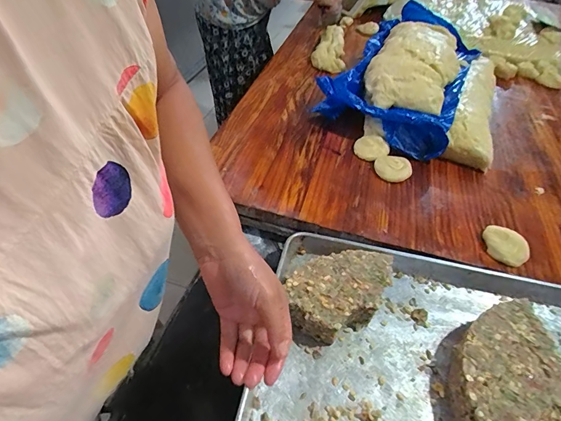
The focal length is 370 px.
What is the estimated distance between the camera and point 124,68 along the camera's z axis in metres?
0.22

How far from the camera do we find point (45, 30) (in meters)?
0.18

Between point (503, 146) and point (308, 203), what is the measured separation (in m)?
0.64

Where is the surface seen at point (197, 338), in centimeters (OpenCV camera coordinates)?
(-12.5, 19.3, 55.2)

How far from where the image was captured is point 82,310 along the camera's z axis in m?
0.22

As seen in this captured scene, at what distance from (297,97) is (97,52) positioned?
0.89 meters

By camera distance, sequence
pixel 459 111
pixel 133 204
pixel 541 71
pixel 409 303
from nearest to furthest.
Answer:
pixel 133 204
pixel 409 303
pixel 459 111
pixel 541 71

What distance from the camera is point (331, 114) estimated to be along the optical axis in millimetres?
986

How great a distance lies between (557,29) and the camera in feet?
4.42

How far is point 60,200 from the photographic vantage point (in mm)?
196

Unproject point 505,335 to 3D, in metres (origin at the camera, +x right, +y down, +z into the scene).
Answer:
(0.332, 0.183, 0.540)

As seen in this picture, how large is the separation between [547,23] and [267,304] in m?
1.77

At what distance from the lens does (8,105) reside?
0.17m

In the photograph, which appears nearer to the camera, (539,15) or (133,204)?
(133,204)

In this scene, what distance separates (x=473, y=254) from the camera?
673 millimetres

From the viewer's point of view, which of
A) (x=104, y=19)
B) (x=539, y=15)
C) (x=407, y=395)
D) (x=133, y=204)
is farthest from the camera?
(x=539, y=15)

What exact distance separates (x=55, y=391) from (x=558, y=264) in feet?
2.56

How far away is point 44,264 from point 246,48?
4.664ft

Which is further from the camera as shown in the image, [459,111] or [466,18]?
[466,18]

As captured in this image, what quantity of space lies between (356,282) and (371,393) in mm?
159

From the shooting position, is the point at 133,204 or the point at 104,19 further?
the point at 133,204

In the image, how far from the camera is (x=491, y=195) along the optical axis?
81.1cm

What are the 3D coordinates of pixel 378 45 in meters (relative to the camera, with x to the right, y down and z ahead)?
(0.287, -0.482, 1.081)
